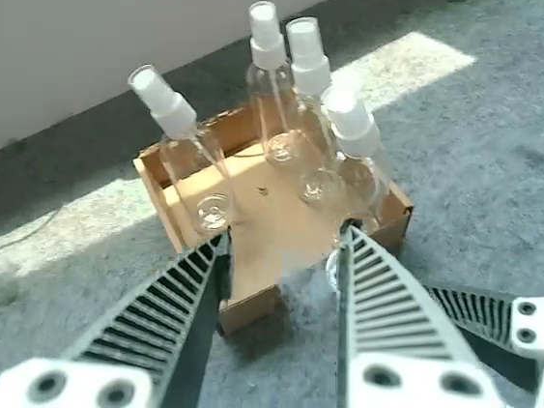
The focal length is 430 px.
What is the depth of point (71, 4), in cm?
39.0
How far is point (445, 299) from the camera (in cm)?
17.3
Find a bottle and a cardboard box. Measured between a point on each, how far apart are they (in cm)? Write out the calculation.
Bottle: at (190, 151), depth ≈ 28.9 cm
Cardboard box: at (280, 234), depth ≈ 33.3 cm
Difference in the image plane ≈ 8.8 cm
Depth difference = 33.3 - 28.9 = 4.4 cm
Straight-line distance = sqrt(difference in the image plane^2 + depth difference^2) = sqrt(8.8^2 + 4.4^2) = 9.8 cm
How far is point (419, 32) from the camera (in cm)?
45.5
